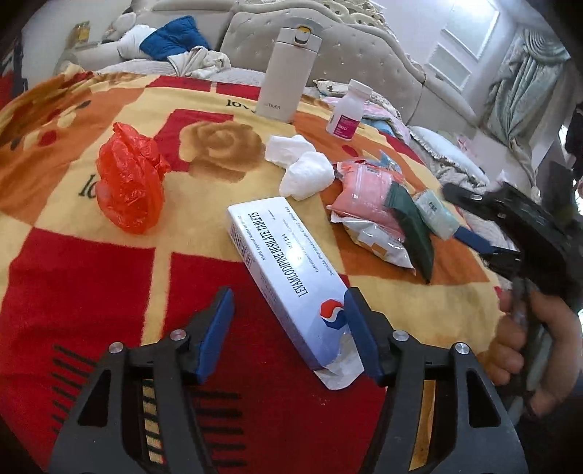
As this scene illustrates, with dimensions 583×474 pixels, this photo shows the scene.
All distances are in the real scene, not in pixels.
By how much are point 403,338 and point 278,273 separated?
2.85 inches

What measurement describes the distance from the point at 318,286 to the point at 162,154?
0.186 m

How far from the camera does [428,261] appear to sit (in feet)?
0.589

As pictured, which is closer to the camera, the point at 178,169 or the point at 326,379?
the point at 326,379

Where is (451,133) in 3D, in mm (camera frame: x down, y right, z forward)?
(-892, 1390, 1382)

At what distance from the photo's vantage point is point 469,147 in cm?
119.5

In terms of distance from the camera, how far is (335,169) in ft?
0.765

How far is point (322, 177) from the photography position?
17.7 centimetres

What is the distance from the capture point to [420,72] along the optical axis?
3.871 feet

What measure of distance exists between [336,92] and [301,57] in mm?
886

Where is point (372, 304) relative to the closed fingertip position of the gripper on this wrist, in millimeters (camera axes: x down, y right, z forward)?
(13, 61, 19)

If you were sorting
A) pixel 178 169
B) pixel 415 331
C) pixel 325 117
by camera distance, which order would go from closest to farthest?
pixel 415 331, pixel 178 169, pixel 325 117

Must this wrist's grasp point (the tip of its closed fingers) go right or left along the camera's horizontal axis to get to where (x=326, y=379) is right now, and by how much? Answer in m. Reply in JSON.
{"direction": "right", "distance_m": 0.021}

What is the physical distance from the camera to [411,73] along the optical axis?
1.163m

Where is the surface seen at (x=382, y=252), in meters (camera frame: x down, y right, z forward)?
(0.012, 0.079, 0.178)

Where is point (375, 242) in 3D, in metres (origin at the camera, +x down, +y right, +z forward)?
(0.003, 0.073, 0.178)

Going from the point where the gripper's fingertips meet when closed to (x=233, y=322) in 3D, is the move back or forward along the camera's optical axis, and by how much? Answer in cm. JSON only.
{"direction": "back", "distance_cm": 1.9}

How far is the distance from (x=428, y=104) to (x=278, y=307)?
200.0 centimetres

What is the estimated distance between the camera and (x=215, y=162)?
19.7cm

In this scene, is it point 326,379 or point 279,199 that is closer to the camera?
point 326,379

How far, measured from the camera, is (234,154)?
216 mm

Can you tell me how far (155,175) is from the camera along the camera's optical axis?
0.365ft

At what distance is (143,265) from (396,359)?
136 mm

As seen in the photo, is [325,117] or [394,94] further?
[394,94]

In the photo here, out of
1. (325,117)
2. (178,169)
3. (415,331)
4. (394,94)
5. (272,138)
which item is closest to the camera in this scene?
(415,331)

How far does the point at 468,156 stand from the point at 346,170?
172.3 centimetres

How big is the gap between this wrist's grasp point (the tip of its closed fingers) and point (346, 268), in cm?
5.7
